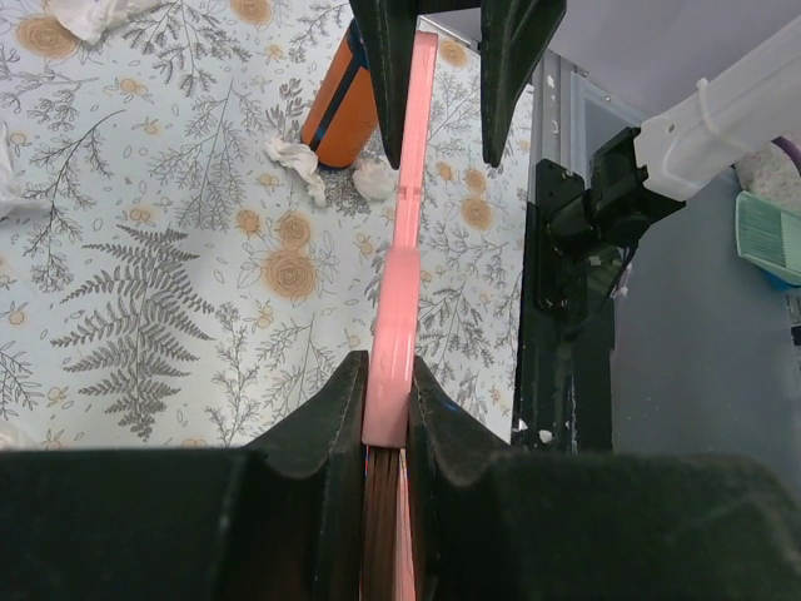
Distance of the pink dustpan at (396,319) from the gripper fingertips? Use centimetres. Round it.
about 3 centimetres
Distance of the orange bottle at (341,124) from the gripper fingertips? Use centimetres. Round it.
about 30 centimetres
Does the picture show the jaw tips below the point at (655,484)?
no
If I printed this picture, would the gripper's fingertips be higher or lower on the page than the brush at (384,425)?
higher
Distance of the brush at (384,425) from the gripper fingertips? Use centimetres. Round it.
about 4 centimetres
